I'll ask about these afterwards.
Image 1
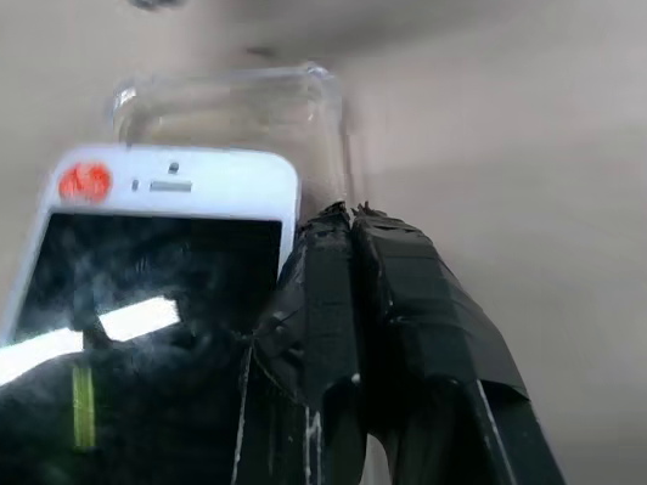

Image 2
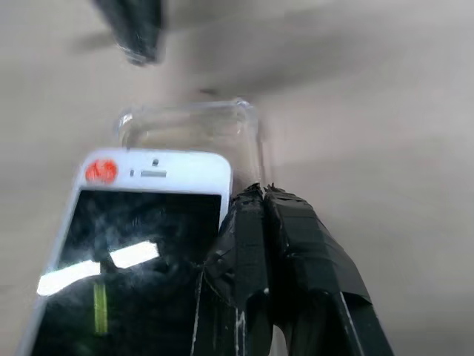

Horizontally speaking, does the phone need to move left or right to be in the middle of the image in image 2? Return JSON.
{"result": "right"}
